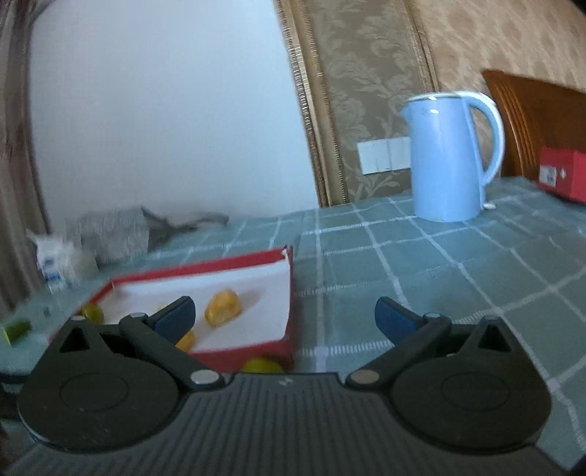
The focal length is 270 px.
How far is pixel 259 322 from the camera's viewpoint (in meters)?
0.285

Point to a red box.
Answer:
(564, 176)

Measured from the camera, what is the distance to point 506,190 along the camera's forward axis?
0.506 meters

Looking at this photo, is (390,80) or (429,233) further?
(390,80)

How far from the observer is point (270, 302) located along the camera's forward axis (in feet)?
1.032

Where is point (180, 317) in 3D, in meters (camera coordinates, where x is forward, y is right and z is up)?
(0.107, -0.045, -0.036)

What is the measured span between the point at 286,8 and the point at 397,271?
0.747 metres

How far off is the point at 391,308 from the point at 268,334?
180 millimetres

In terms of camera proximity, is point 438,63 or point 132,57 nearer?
point 438,63

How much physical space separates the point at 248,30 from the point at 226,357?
2.952 feet

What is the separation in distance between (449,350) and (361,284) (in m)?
0.247

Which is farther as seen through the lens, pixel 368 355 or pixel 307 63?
pixel 307 63

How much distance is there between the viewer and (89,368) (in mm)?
49

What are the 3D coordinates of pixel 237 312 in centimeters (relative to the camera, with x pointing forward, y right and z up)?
(30.3, -5.5, -9.2)

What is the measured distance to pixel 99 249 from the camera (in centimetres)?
59.1

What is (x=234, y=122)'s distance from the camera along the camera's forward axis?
2.602ft

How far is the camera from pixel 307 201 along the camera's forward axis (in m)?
0.853

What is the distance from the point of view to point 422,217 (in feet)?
1.548
